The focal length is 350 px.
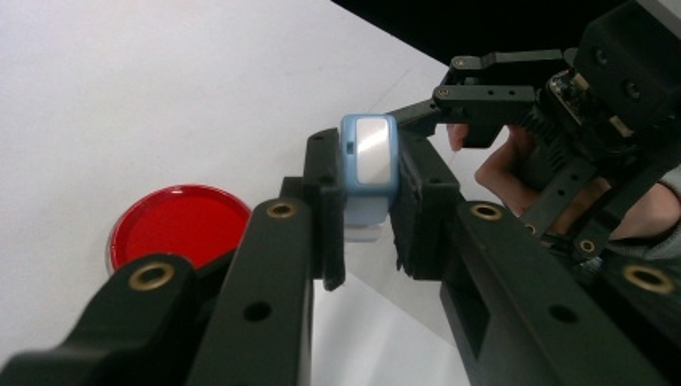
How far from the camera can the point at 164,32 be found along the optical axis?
1.044ft

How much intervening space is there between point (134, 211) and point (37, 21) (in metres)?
0.214

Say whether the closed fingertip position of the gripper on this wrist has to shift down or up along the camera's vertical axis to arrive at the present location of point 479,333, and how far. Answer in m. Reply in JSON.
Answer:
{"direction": "down", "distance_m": 0.034}

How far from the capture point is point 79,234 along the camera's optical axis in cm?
18.6

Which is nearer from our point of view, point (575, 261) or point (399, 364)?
point (575, 261)

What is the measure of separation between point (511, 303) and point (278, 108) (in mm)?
276

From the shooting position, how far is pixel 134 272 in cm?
6.0

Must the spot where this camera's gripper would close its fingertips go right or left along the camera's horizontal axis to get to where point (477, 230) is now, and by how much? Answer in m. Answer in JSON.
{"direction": "right", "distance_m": 0.024}

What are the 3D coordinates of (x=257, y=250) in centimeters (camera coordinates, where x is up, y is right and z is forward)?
(-1.1, -1.6, 6.6)

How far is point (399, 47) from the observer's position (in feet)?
1.480

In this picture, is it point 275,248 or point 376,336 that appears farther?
point 376,336

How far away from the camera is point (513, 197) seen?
215mm

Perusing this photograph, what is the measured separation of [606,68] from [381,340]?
0.174m

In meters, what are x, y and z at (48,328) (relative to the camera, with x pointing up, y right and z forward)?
(-0.061, -0.132, 0.157)

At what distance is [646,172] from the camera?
0.149 meters

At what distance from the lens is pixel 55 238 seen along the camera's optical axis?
0.593 ft

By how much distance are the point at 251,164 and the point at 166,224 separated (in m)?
0.079

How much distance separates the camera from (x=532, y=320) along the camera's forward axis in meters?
0.050

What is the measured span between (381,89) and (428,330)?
254 mm

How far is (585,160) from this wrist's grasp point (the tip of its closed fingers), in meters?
0.117

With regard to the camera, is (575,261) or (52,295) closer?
(575,261)

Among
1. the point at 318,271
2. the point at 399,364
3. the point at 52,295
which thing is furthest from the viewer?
the point at 399,364

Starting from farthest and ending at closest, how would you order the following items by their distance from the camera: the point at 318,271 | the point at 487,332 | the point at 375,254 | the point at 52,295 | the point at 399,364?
1. the point at 375,254
2. the point at 399,364
3. the point at 52,295
4. the point at 318,271
5. the point at 487,332

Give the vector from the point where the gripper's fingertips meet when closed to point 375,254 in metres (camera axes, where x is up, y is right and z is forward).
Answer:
(-0.047, 0.019, 0.130)

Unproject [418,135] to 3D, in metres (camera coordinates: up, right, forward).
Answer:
(0.018, 0.024, 0.110)

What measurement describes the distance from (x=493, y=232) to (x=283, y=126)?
24.2cm

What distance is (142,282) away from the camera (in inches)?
2.37
